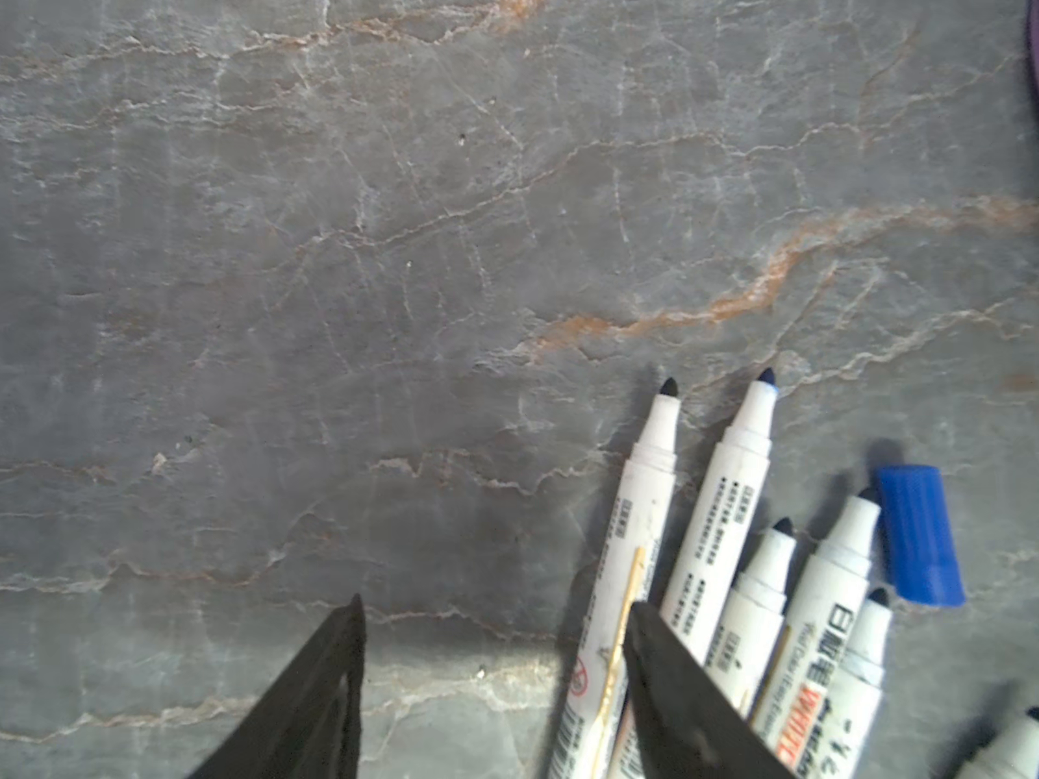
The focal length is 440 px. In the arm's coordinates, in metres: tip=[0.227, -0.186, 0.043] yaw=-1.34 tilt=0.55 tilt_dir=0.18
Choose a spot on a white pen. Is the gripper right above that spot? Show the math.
White pen: at (646, 488)
Spot straight below the gripper: (475, 579)
Gap right in the picture ≈ 0.046 m
Gap up in the picture ≈ 0.026 m
Picture right, in the arm's axes = (cos(yaw), sin(yaw)) = (cos(-1.34), sin(-1.34)) = (0.229, -0.973)
Picture up, in the arm's axes = (-sin(yaw), cos(yaw)) = (0.973, 0.229)
Move = gap right · picture right + gap up · picture up = 0.046 · (0.229, -0.973) + 0.026 · (0.973, 0.229) = (0.036, -0.039) m
New position = tip + move = (0.227, -0.186) + (0.036, -0.039) = (0.263, -0.225) m
Distance to move = √(0.036² + (-0.039)²) = 0.053 m
Lined up (within 0.02 m)? 0.053 ≥ 0.02, so no
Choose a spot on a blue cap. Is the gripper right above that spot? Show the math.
Blue cap: at (914, 520)
Spot straight below the gripper: (475, 579)
Gap right in the picture ≈ 0.121 m
Gap up in the picture ≈ 0.017 m
Picture right, in the arm's axes = (cos(yaw), sin(yaw)) = (cos(-1.34), sin(-1.34)) = (0.229, -0.973)
Picture up, in the arm's axes = (-sin(yaw), cos(yaw)) = (0.973, 0.229)
Move = gap right · picture right + gap up · picture up = 0.121 · (0.229, -0.973) + 0.017 · (0.973, 0.229) = (0.044, -0.114) m
New position = tip + move = (0.227, -0.186) + (0.044, -0.114) = (0.271, -0.300) m
Distance to move = √(0.044² + (-0.114)²) = 0.122 m
Lined up (within 0.02 m)? 0.122 ≥ 0.02, so no
